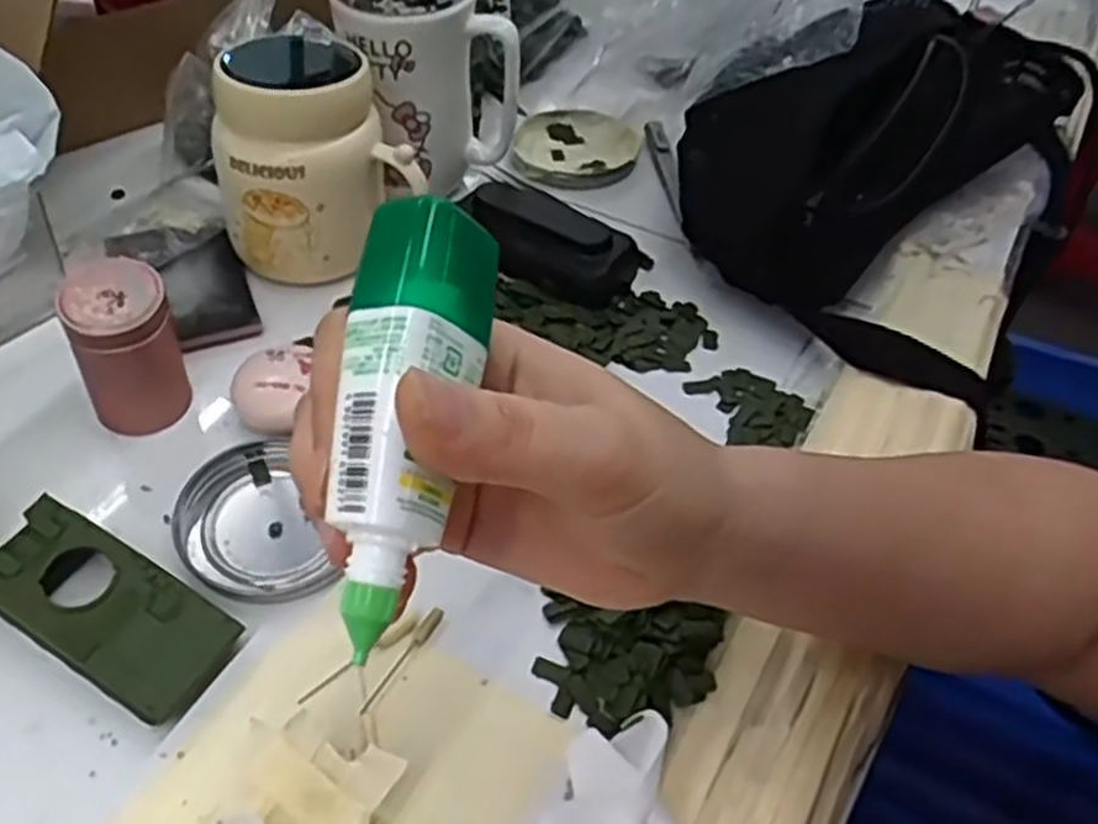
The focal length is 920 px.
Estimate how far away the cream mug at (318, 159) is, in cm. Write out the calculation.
Endpoints: (318, 40), (318, 285)
Actual size ≈ 12.6 cm
Apparent size = 285 - 40 = 245 px
Depth = focal length × actual size / apparent size = 920 × 12.6 / 245 = 47.3 cm
